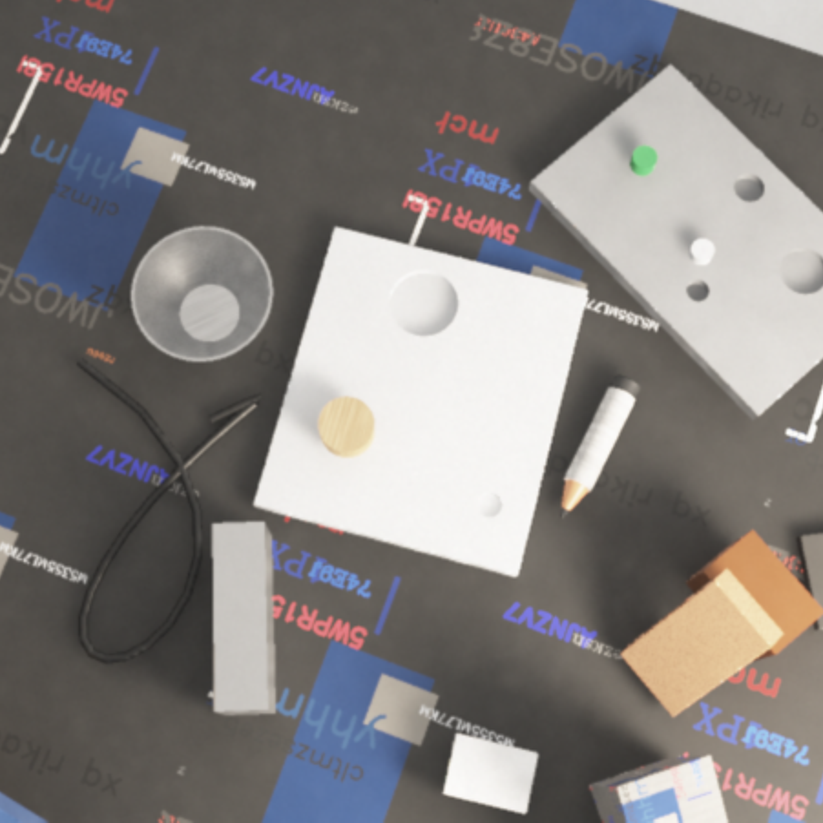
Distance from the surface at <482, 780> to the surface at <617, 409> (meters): 0.231 metres
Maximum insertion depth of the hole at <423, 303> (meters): 0.006 metres
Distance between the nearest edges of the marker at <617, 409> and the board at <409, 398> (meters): 0.014 metres
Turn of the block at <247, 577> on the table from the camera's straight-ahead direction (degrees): 6 degrees
